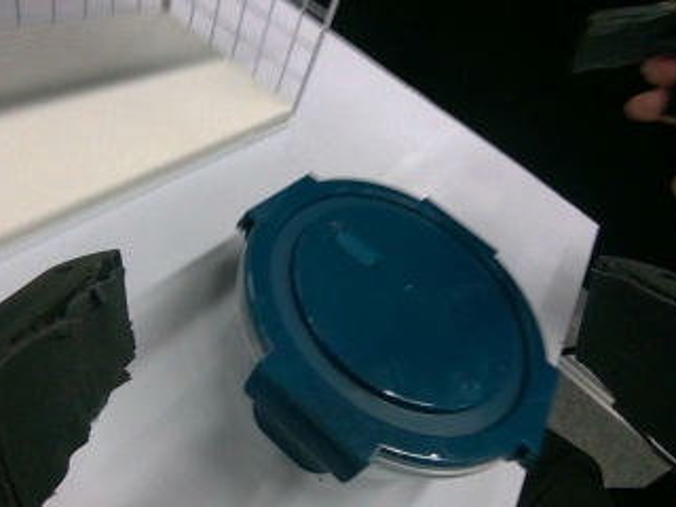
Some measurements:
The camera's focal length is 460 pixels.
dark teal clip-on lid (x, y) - (402, 317)
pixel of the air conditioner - not visible
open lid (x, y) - not in frame
